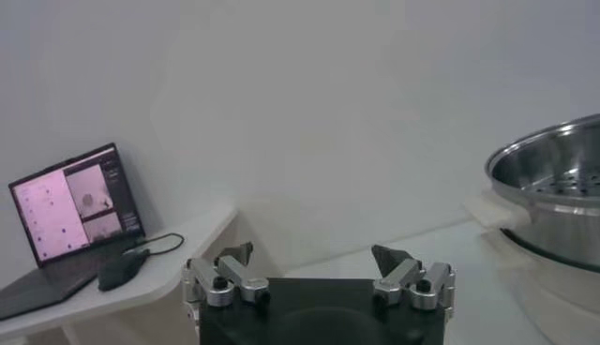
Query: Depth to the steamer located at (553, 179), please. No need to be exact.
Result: It's about 444 mm away.
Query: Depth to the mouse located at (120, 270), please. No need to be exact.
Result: It's about 538 mm away.
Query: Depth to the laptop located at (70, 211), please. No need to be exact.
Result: It's about 812 mm away.
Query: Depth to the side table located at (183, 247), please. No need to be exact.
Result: It's about 606 mm away.
